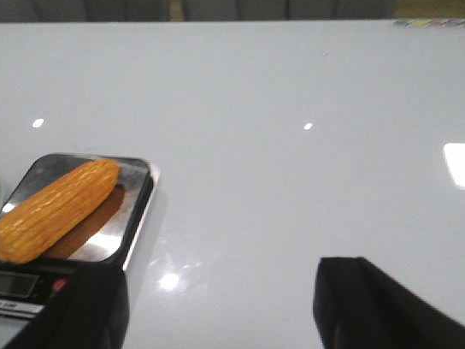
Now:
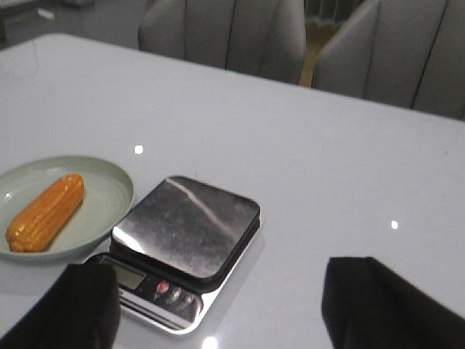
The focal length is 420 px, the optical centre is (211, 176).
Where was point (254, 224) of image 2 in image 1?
[147, 184]
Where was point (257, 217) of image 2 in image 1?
[149, 176]
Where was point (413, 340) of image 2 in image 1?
on the gripper
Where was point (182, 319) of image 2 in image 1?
hidden
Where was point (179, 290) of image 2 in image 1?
hidden
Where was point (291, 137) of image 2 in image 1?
[172, 77]
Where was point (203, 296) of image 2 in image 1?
hidden
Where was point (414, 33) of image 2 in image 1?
out of view
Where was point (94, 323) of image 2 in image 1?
on the gripper
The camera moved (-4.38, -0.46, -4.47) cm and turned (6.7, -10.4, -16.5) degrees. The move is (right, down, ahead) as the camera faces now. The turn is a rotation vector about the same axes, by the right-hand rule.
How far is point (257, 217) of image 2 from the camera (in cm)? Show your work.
In image 1: (149, 176)
Lens distortion: small
Corrected for the turn = (149, 176) rotated by (-6.7, 10.4, 16.5) degrees = (220, 218)
Shift in x = 220 − 257 = -37 px
Pixels from centre = 220 − 211 = 9 px
Depth = (focal length × move right − pixels from centre × move ahead) / shift = (420 × (-4.38) − 9 × (-4.47)) / (-37) = (-1839.6 − (-40.23)) / (-37) = -1799.37 / (-37) = 48.6 cm
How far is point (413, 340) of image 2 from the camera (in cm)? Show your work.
In image 1: it moves with the camera, so can't triangulate
Depth by eye ≈ 8.0 cm
